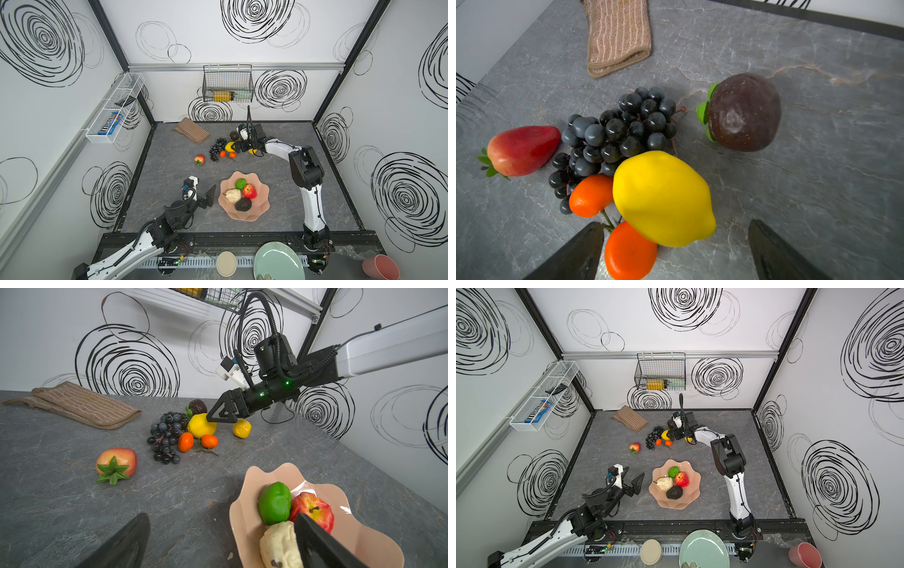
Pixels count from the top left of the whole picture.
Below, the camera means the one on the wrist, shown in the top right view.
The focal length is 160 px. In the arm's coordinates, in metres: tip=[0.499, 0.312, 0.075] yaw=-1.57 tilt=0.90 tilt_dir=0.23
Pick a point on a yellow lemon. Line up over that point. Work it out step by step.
Yellow lemon: at (662, 198)
Spot straight below the gripper: (676, 227)
Error right in the picture ≈ -0.008 m
Error up in the picture ≈ 0.016 m
Picture right, in the arm's axes = (cos(yaw), sin(yaw)) = (cos(-1.57), sin(-1.57)) = (0.001, -1.000)
Picture up, in the arm's axes = (-sin(yaw), cos(yaw)) = (1.000, 0.001)
Move = error right × picture right + error up × picture up = -0.008 × (0.001, -1.000) + 0.016 × (1.000, 0.001) = (0.016, 0.008) m
Goal = tip + move = (0.499, 0.312) + (0.016, 0.008) = (0.515, 0.320) m
Distance to move = √(0.016² + 0.008²) = 0.018 m
Lined up before moving (within 0.02 m)? 0.018 < 0.02, so yes
